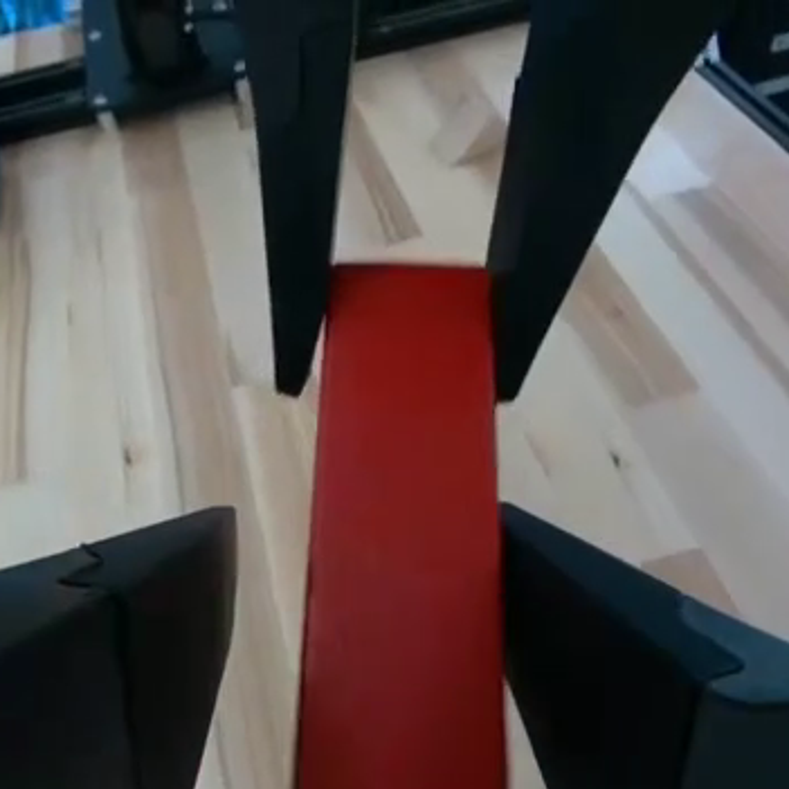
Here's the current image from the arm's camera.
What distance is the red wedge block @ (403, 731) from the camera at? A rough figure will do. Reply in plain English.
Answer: About 8 cm.
